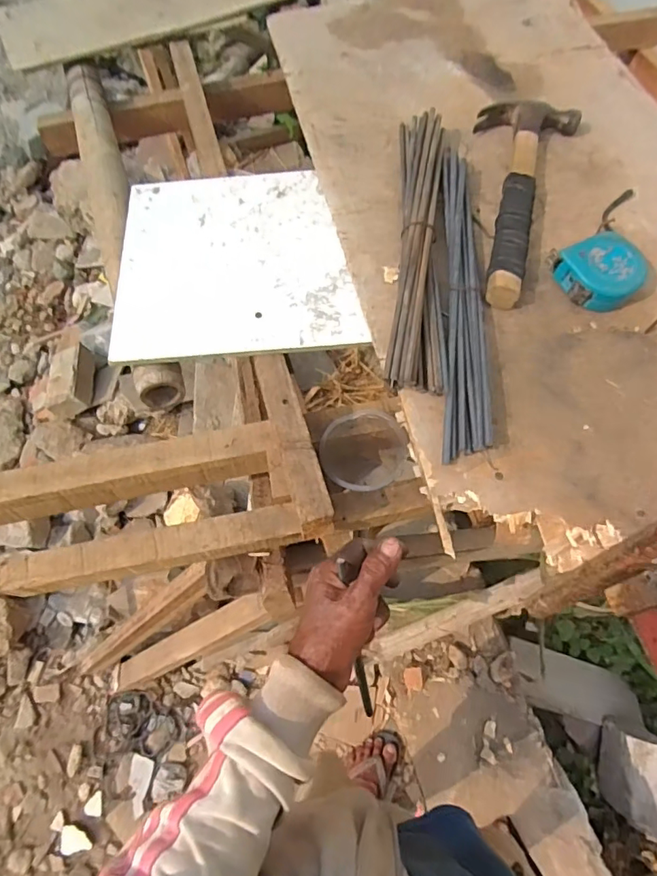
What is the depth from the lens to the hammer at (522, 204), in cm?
61.1
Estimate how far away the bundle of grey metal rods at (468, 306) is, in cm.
54.5
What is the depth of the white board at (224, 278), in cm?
61.0
